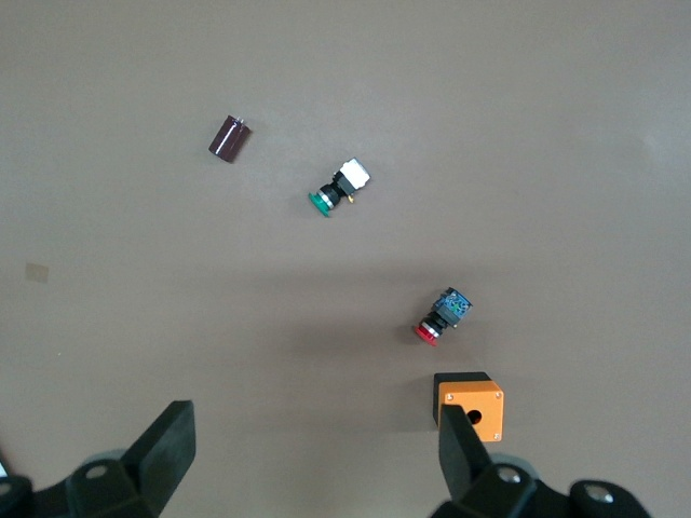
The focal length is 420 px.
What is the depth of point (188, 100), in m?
0.53
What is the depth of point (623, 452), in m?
0.62
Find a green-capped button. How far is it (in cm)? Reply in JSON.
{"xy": [338, 191], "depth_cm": 53.6}
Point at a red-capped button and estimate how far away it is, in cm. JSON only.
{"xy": [443, 319], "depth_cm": 56.4}
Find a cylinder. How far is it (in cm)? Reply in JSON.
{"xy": [231, 138], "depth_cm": 51.6}
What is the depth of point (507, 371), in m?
0.60
